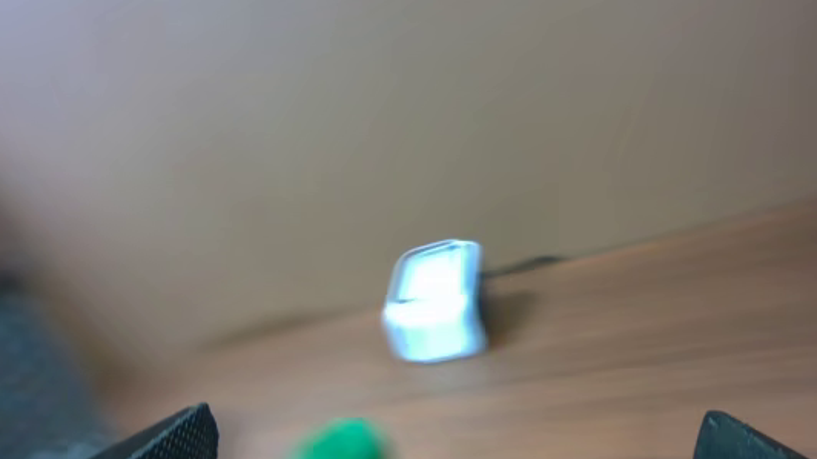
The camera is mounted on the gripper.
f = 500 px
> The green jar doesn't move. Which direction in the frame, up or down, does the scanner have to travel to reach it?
down
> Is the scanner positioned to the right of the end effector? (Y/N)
N.
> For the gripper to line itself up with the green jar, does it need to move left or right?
left
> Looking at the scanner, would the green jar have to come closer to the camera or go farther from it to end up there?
farther
